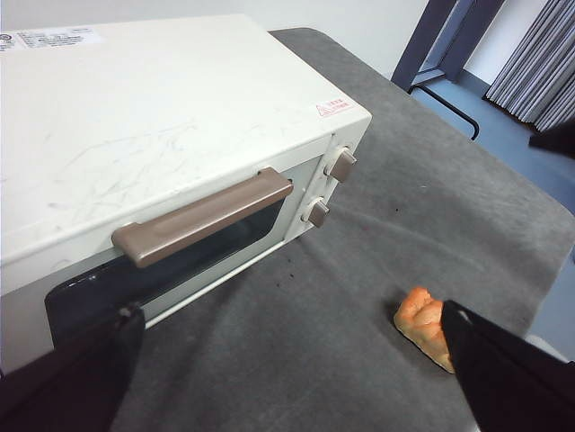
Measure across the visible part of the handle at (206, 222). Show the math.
Real size: about 2.6 cm
Edge pixels: (197, 201), (211, 234)
Size in the image = sqrt((211 - 197)^2 + (234 - 201)^2) = 36 px
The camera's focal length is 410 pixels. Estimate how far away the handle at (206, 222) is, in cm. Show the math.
Distance = focal length * real size / size in the image = 410 * 2.6 / 36 = 29.6 cm
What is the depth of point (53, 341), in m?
0.286
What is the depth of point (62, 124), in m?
0.268
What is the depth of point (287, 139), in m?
0.338
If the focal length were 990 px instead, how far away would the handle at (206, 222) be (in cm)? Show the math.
Distance = focal length * real size / size in the image = 990 * 2.6 / 36 = 71.5 cm
